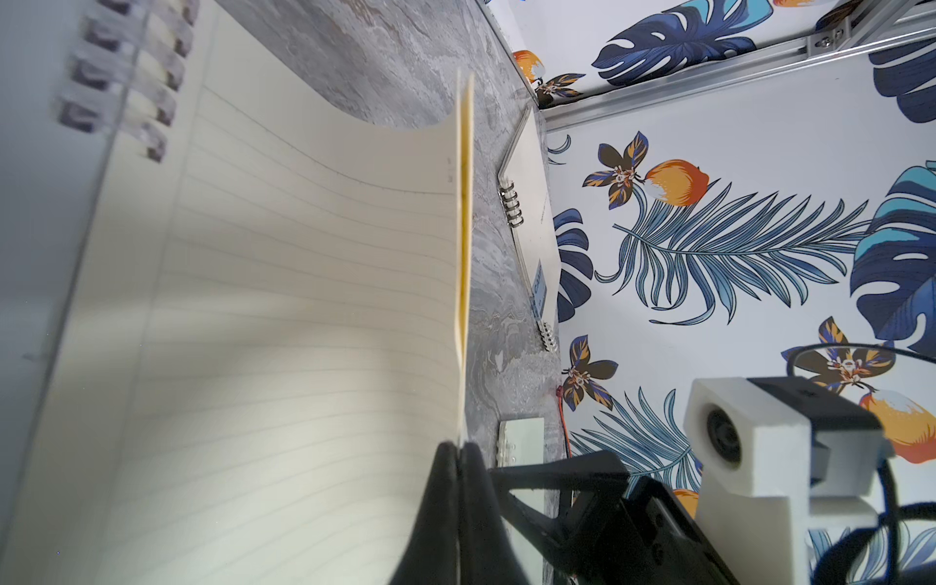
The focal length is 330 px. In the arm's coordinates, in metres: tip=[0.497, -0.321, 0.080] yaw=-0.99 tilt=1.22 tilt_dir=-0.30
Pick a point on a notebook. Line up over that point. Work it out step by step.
Notebook: pixel (534, 222)
Going straight down, the gripper lands at: (309, 435)
Error right in the picture ≈ 0.315 m
Error up in the picture ≈ 0.171 m
Picture right, in the arm's axes = (cos(yaw), sin(yaw)) = (cos(-0.99), sin(-0.99)) = (0.549, -0.836)
Picture up, in the arm's axes = (-sin(yaw), cos(yaw)) = (0.836, 0.549)
Move = error right × picture right + error up × picture up = 0.315 × (0.549, -0.836) + 0.171 × (0.836, 0.549) = (0.316, -0.169) m
Target = tip + move = (0.497, -0.321) + (0.316, -0.169) = (0.813, -0.490) m
Distance to move = √(0.316² + (-0.169)²) = 0.358 m
Lined up before the move (within 0.02 m)? 0.358 ≥ 0.02, so no
